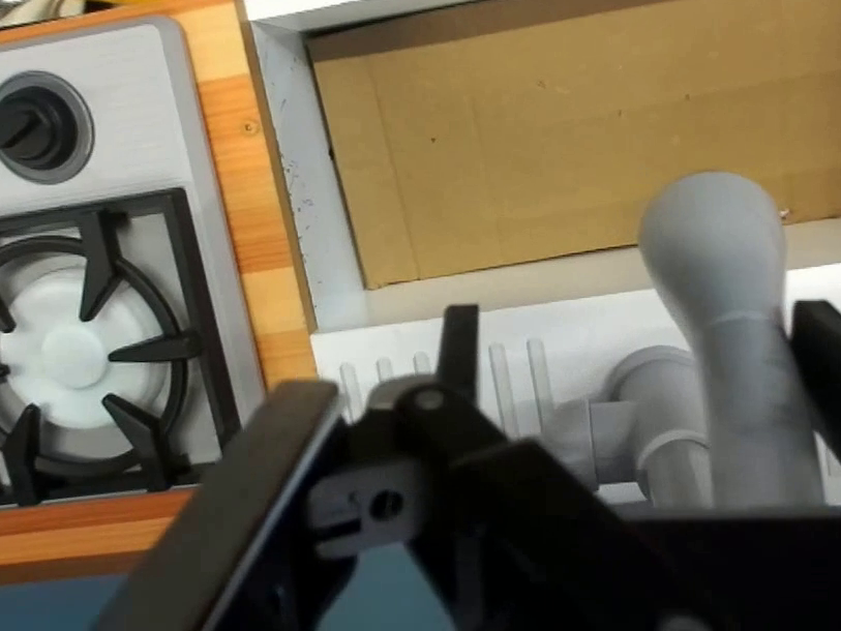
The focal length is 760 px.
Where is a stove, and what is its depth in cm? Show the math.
Pixel: (55, 368)
Opposite edges: (11, 43), (62, 498)
Size in pixels = √((62 − 11)² + (498 − 43)²) = 458 px
Physical size ≈ 21.1 cm
Distance = focal length × physical size ÷ size in pixels = 760 × 21.1 ÷ 458 = 35.0 cm
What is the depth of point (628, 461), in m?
0.296
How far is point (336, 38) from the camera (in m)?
0.417
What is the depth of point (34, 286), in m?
0.345
